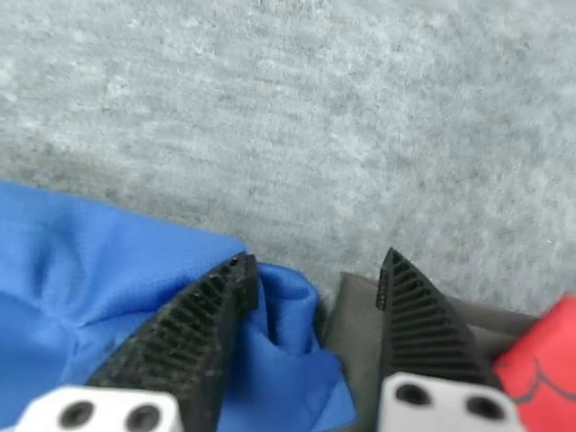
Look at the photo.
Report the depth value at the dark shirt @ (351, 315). approximately 14.3 centimetres
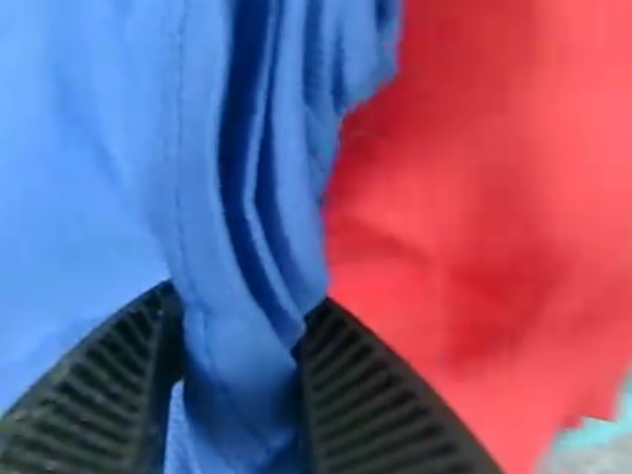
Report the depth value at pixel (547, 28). approximately 17.4 centimetres
